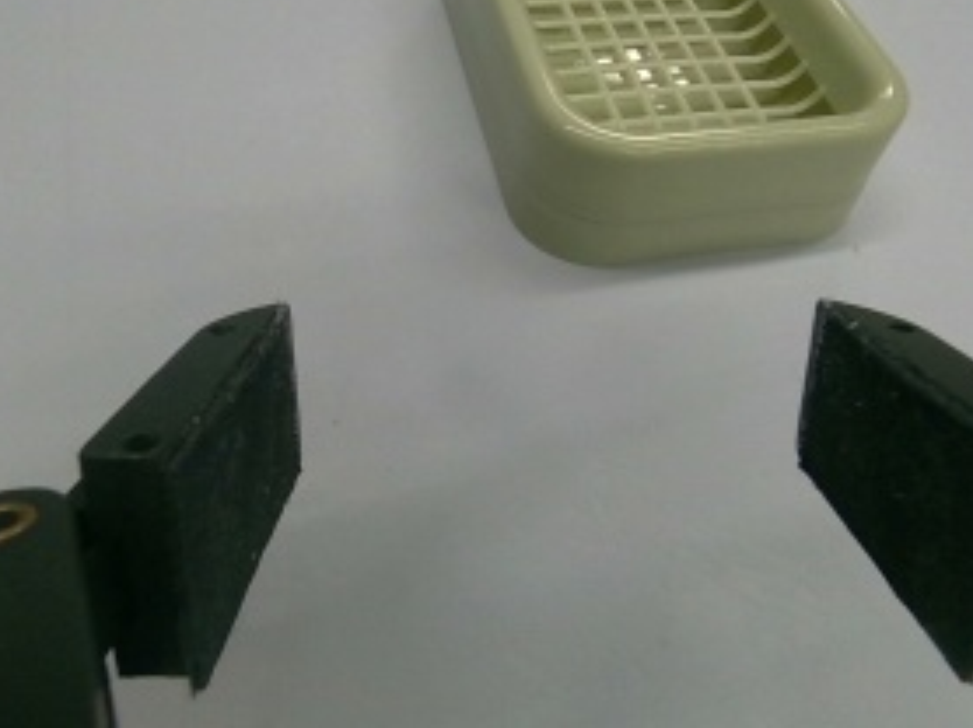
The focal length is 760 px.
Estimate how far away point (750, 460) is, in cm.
14.5
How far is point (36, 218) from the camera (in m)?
0.17
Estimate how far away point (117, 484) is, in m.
0.07
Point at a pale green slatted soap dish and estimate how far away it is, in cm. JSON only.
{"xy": [687, 85], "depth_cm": 18.2}
